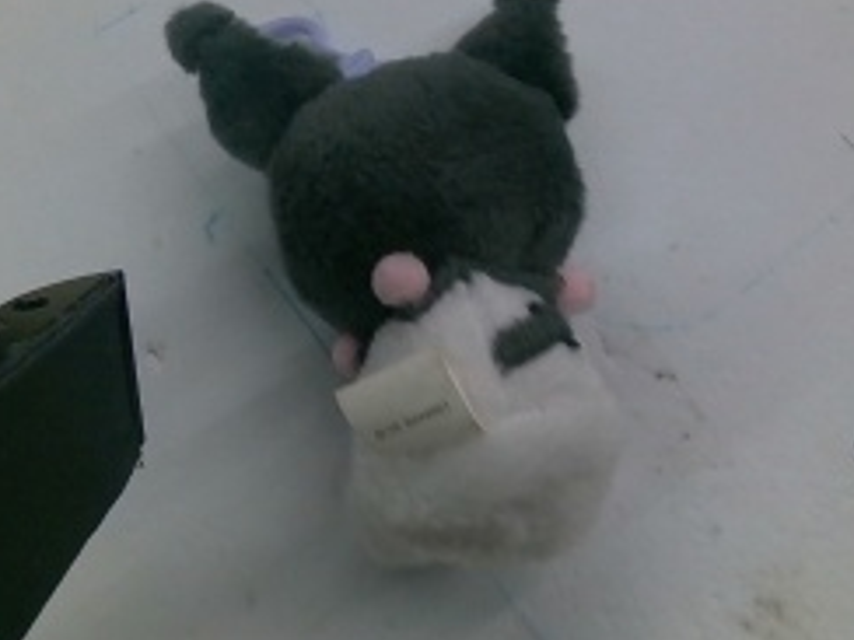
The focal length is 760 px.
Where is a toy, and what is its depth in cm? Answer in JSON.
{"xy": [414, 162], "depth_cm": 14.2}
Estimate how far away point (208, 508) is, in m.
0.171
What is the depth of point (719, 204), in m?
0.197
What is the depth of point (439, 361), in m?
0.118
